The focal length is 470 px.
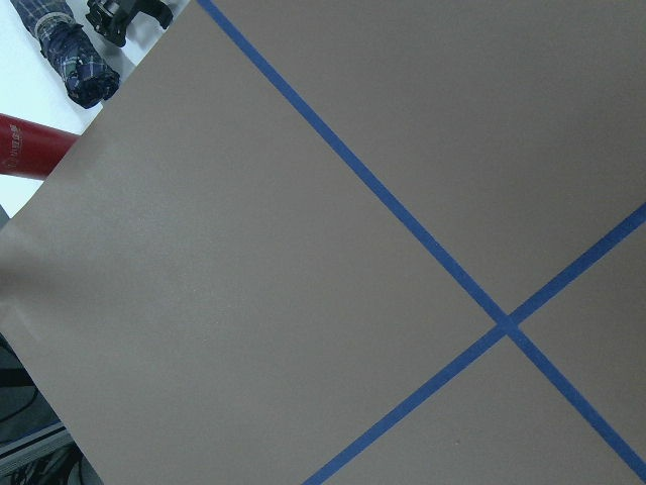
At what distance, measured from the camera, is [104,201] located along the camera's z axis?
0.47 metres

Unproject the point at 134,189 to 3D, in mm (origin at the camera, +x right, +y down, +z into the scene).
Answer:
(-184, -54, 457)

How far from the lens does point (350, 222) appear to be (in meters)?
0.40

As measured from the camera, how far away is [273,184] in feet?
1.36

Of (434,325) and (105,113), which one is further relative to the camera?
(105,113)

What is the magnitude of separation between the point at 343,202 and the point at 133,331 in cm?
24.3

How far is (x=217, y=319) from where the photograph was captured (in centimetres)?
43.2

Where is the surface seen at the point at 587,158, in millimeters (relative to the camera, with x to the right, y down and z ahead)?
(195, -64, 345)

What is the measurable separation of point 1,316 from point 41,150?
0.610 feet

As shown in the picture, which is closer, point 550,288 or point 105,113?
point 550,288

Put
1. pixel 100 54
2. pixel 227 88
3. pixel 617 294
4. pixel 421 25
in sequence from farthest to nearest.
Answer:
1. pixel 100 54
2. pixel 227 88
3. pixel 421 25
4. pixel 617 294

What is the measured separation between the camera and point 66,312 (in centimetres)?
48.1

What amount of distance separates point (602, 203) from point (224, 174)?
30.9cm

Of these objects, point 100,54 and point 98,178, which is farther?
point 100,54

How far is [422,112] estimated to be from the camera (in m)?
0.38

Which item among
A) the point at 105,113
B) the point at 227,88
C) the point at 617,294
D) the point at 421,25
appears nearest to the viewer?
the point at 617,294

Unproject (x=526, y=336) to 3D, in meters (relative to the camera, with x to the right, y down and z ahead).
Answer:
(0.154, 0.070, 0.357)

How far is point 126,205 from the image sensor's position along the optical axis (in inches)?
18.09

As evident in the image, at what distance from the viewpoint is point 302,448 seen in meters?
0.41

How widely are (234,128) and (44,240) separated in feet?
0.79

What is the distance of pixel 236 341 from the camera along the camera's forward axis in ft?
1.40

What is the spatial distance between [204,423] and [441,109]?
0.35 m

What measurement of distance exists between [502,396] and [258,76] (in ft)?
1.10
